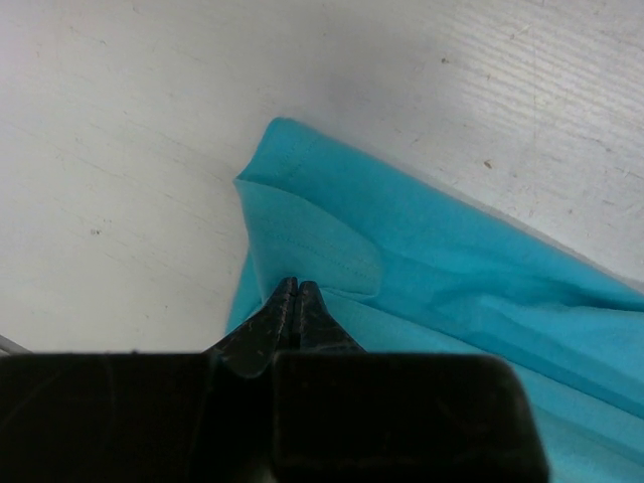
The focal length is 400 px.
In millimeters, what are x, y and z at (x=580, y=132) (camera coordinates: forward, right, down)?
(157, 107, -46)

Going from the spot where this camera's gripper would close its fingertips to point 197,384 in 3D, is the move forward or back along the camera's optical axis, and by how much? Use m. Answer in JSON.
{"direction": "back", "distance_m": 0.113}

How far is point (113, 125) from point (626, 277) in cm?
26.3

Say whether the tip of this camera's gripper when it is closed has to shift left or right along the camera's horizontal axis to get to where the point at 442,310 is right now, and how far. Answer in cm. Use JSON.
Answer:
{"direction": "right", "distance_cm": 6.9}

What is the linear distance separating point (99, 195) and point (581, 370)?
0.902 feet

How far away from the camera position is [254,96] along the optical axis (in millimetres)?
187

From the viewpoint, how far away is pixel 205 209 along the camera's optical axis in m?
0.218

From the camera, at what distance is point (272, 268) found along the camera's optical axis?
8.14 inches

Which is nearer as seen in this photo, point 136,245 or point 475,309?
point 475,309

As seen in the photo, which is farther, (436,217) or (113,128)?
(113,128)

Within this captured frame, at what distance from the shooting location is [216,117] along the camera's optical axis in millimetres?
196

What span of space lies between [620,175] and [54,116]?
28.2 centimetres

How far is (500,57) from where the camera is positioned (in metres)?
0.155

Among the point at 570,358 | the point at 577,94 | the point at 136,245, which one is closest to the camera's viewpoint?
the point at 577,94

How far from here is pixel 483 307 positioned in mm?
190

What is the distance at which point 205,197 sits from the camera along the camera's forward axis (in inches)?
8.44

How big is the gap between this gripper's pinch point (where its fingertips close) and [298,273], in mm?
56

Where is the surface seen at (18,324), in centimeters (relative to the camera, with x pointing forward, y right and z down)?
(29.9, -22.6, 6.1)

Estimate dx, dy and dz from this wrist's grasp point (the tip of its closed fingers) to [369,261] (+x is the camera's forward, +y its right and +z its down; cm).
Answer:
(4.8, 3.3, -0.9)

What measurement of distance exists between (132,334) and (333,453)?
0.274m

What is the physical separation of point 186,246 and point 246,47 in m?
0.112

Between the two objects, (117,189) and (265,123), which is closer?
(265,123)

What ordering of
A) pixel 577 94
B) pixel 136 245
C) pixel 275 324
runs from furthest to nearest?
pixel 136 245
pixel 577 94
pixel 275 324

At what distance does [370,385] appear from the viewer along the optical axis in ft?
0.108

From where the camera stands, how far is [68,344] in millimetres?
292

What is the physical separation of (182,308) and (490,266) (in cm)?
18.0

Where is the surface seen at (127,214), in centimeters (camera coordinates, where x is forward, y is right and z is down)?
(23.3, -11.1, -1.8)
